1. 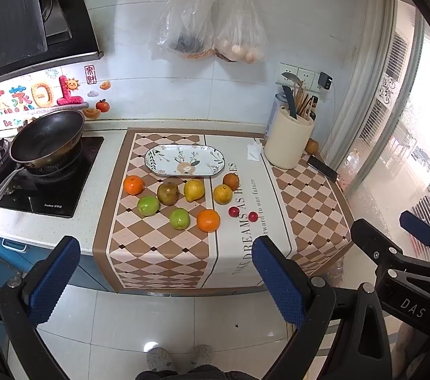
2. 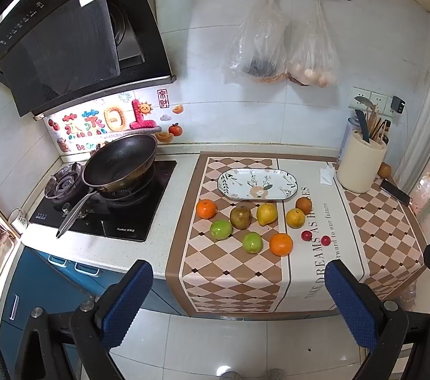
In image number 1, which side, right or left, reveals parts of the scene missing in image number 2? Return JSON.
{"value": "right"}

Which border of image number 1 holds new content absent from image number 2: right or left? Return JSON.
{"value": "right"}

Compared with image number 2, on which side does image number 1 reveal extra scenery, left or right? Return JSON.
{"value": "right"}

